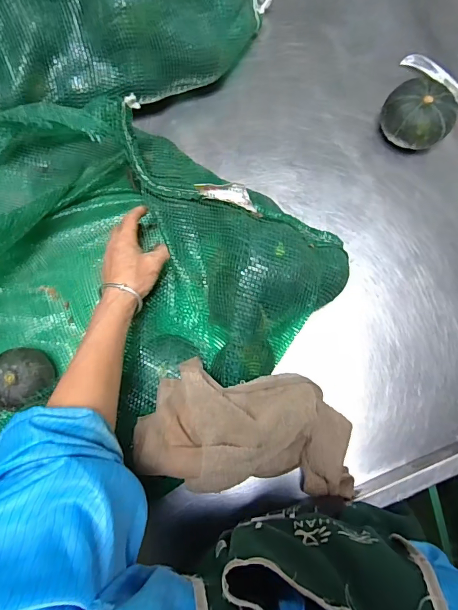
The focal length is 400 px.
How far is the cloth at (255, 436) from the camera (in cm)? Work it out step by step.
Opposite edges: (136, 422), (352, 431)
Actual size ≈ 25.9 cm
Size in the image = √((352 − 136)² + (431 − 422)²) = 216 px
Depth = focal length × actual size / size in the image = 400 × 25.9 / 216 = 48.0 cm
